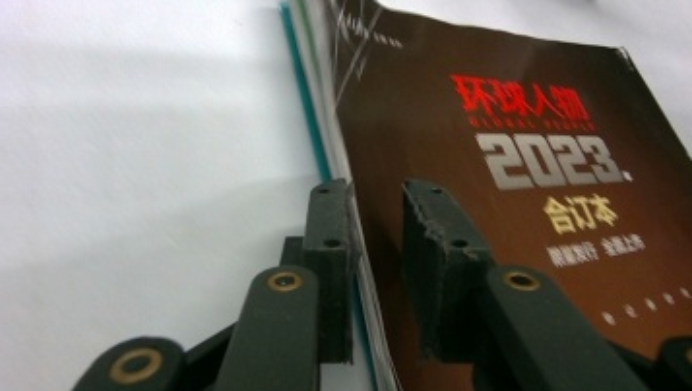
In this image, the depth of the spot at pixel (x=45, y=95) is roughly 102 millimeters.
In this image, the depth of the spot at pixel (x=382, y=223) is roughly 104 millimeters.
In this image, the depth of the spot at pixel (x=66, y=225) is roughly 91 millimeters.
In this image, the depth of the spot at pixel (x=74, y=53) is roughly 110 millimeters.
